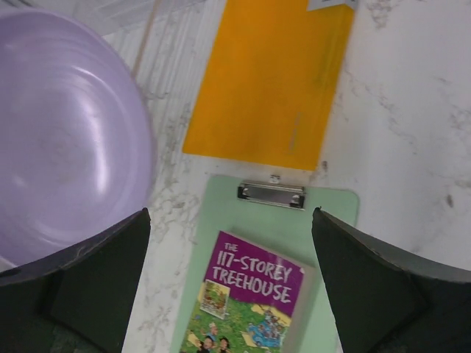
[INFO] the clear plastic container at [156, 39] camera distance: 62.7 centimetres
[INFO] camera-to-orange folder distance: 41.8 centimetres
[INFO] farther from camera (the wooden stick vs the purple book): The wooden stick
